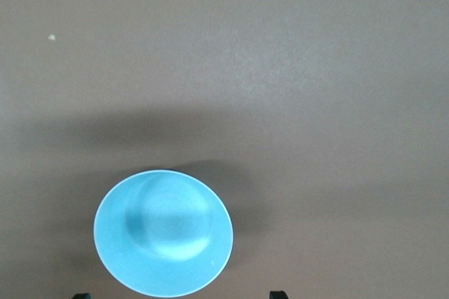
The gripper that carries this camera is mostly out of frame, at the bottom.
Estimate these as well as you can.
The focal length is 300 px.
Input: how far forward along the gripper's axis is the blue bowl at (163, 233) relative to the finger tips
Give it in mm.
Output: Approximately 149 millimeters
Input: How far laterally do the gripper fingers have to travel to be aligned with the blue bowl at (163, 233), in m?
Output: Left by 0.026 meters
